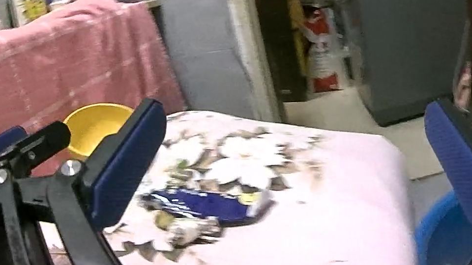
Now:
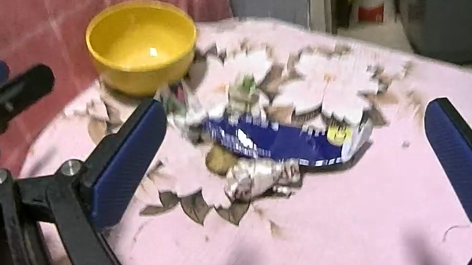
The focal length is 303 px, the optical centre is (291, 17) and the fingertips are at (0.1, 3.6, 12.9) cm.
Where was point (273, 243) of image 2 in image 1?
out of view
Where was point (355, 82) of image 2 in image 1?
[265, 157]
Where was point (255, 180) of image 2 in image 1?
[186, 232]
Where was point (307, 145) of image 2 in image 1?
[225, 206]
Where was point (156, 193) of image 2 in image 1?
[120, 243]
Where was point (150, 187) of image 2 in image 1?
[116, 239]
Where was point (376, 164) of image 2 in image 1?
[279, 217]
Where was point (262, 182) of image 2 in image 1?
[191, 233]
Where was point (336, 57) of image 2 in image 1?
[253, 139]
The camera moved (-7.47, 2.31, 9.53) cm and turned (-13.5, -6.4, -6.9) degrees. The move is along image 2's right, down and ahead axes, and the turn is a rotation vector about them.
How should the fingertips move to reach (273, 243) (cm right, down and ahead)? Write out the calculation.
Same point in image 1: out of view, so can't triangulate
Depth by eye ≈ 16.6 cm
Right of the camera ≈ -1.2 cm
Down from the camera ≈ 15.7 cm
Offset = (right, down, depth) - fingertips = (-1.2, 15.7, 16.6) - (0.1, 3.6, 12.9) = (-1.3, 12.1, 3.7) cm
If I closed now, would that point be between the fingertips? no
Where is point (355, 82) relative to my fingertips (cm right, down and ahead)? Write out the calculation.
Same point in image 1: (265, 157)
Lens distortion: too large to triangulate
Depth by eye ≈ 31.0 cm
Right of the camera ≈ 6.8 cm
Down from the camera ≈ 6.9 cm
Offset = (right, down, depth) - fingertips = (6.8, 6.9, 31.0) - (0.1, 3.6, 12.9) = (6.7, 3.3, 18.1) cm
If I closed now, would that point be between the fingertips? no
